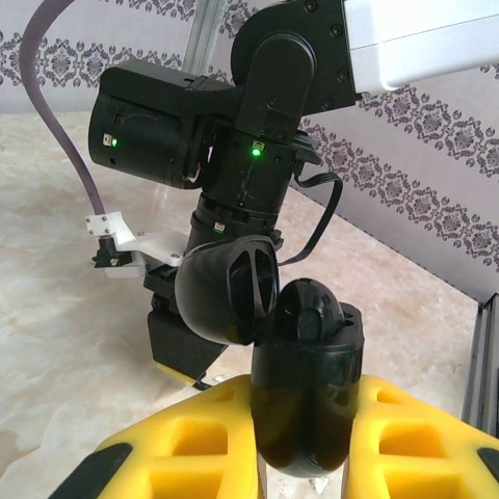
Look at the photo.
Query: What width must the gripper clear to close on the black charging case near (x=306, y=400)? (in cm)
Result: Around 1.9 centimeters across.
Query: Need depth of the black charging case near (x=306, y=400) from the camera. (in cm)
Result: I'd estimate 6.9 centimeters.
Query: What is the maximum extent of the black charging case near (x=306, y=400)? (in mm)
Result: Approximately 36 millimeters.
